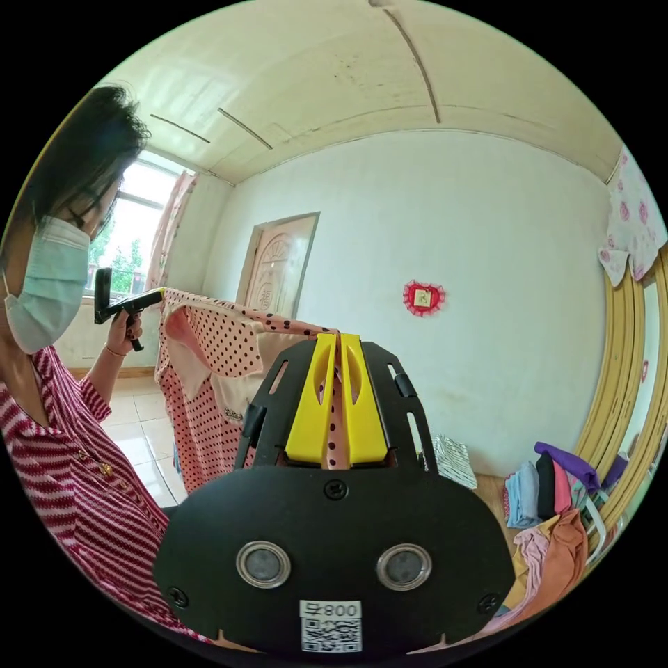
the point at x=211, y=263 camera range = 2.49 meters
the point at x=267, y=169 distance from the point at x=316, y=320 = 2.53 meters
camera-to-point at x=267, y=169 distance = 2.10 meters
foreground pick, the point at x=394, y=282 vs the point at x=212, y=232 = the point at x=394, y=282
